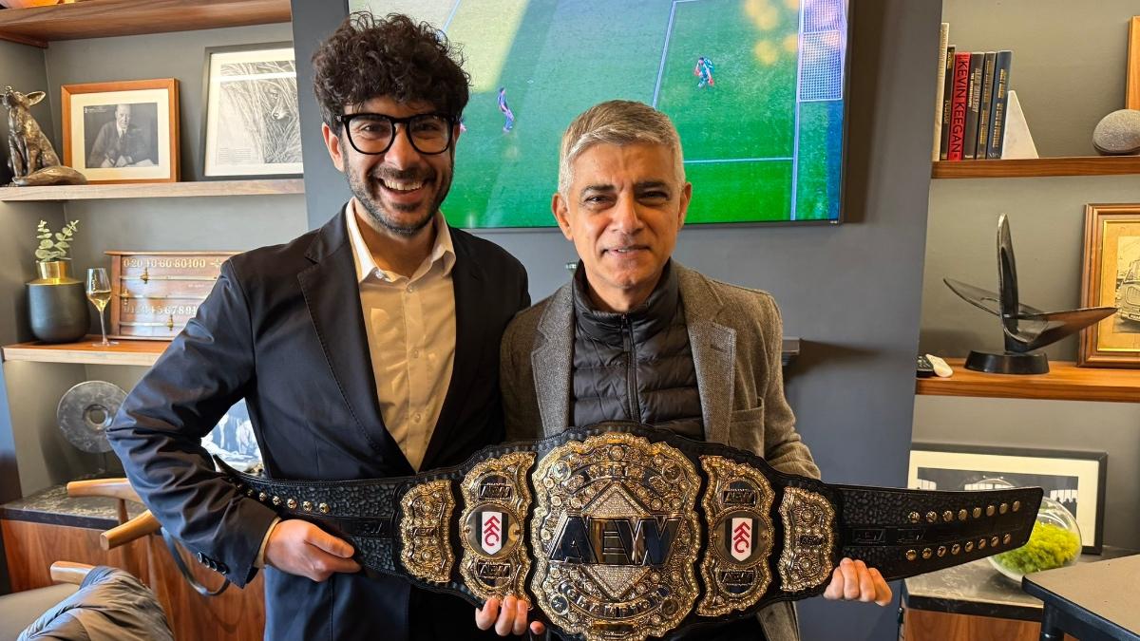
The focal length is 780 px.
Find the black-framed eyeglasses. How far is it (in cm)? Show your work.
Pixel: (386, 130)
Edges: (344, 130), (450, 132)
Span in pixels = sqrt((450 - 344)**2 + (132 - 130)**2) = 106 px
Real span ~ 13.9 cm
Distance from the camera = focal length * real span / span in pixels = 780 * 13.9 / 106 = 102.3 cm
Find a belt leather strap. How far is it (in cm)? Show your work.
Pixel: (639, 531)
Edges: (218, 462), (1027, 537)
Span in pixels = sqrt((1027 - 218)**2 + (537 - 462)**2) = 812 px
Real span ~ 100.0 cm
Distance from the camera = focal length * real span / span in pixels = 780 * 100.0 / 812 = 96.1 cm
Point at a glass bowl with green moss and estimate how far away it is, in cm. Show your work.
Pixel: (1043, 544)
Edges: (1004, 575), (1073, 518)
Span in pixels = sqrt((1073 - 1004)**2 + (575 - 518)**2) = 89 px
Real span ~ 16.1 cm
Distance from the camera = focal length * real span / span in pixels = 780 * 16.1 / 89 = 141.1 cm
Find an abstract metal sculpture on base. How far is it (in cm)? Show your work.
Pixel: (1018, 317)
Edges: (997, 219), (1048, 369)
Span in pixels = sqrt((1048 - 997)**2 + (369 - 219)**2) = 158 px
Real span ~ 29.2 cm
Distance from the camera = focal length * real span / span in pixels = 780 * 29.2 / 158 = 144.2 cm
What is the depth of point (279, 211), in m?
1.910
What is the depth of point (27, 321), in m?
1.928
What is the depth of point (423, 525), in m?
0.989
